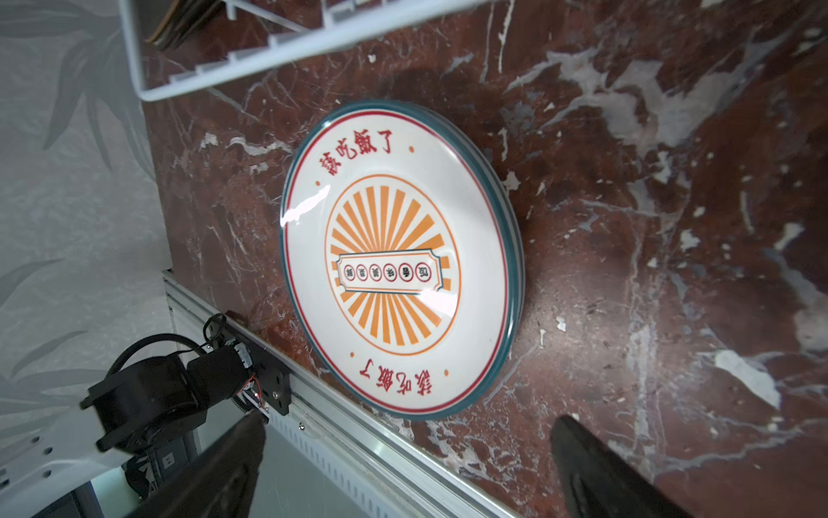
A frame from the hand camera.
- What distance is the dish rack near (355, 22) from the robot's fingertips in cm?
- 10.9 cm
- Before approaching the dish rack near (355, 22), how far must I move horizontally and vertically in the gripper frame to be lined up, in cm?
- left by 1.1 cm, up by 10.5 cm
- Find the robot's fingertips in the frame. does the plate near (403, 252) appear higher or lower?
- higher
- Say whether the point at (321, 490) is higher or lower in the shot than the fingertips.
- lower
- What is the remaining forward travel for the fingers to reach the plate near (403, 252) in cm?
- 12.1 cm
